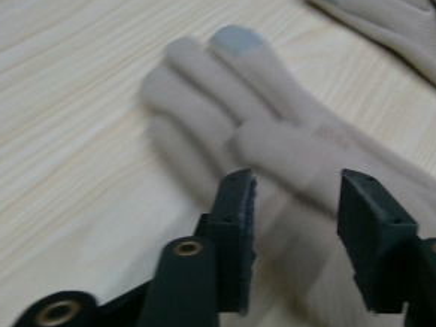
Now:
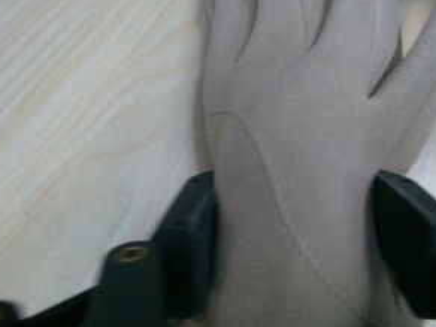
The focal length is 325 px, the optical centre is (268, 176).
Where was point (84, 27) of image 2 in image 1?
[246, 21]
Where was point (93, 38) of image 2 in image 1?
[251, 29]
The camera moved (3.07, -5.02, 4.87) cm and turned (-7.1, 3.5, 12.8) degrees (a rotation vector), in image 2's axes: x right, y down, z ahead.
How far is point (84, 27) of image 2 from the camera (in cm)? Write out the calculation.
In image 1: (246, 21)
Lens distortion: small
Corrected for the turn = (246, 21) rotated by (7.1, -3.5, -12.8) degrees = (182, -21)
Parallax in x = 182 - 84 = 98 px
Pixels from centre = 182 - 268 = -86 px
Depth = (focal length × move right - pixels from centre × move ahead) / parallax = (325 × 3.07 - (-86) × 4.87) / 98 = (997.75 - (-418.82)) / 98 = 1416.57 / 98 = 14.5 cm
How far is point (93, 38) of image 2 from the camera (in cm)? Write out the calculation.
In image 1: (251, 29)
Lens distortion: small
Corrected for the turn = (251, 29) rotated by (7.1, -3.5, -12.8) degrees = (190, -13)
Parallax in x = 190 - 93 = 97 px
Pixels from centre = 190 - 268 = -78 px
Depth = (focal length × move right - pixels from centre × move ahead) / parallax = (325 × 3.07 - (-78) × 4.87) / 97 = (997.75 - (-379.86)) / 97 = 1377.61 / 97 = 14.2 cm
